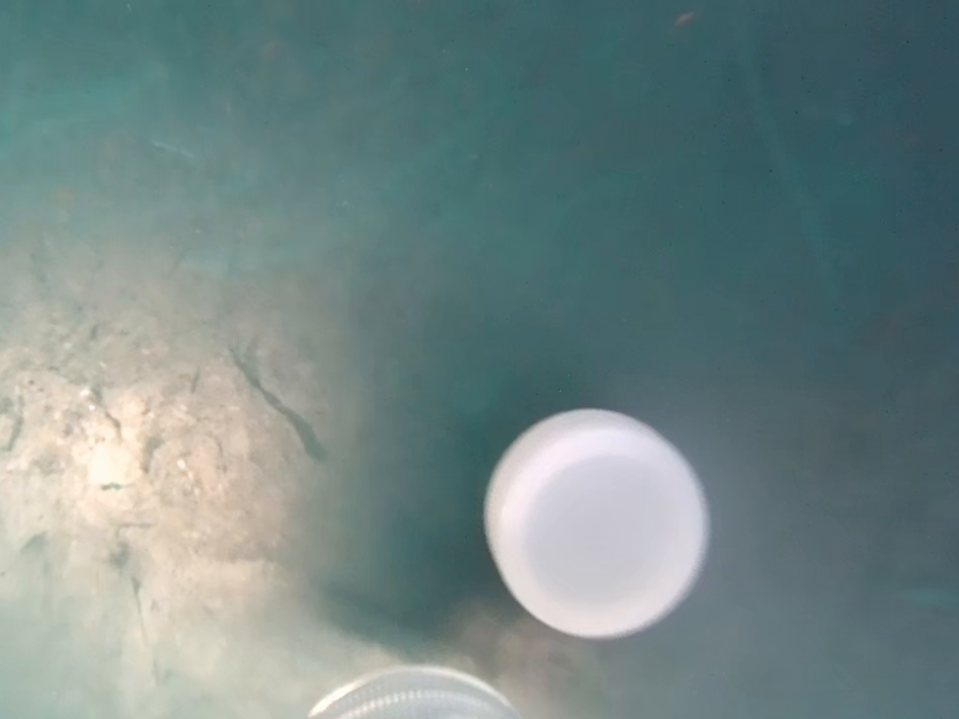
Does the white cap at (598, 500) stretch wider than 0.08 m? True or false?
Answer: False.
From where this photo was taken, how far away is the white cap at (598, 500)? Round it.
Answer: About 0.12 m.
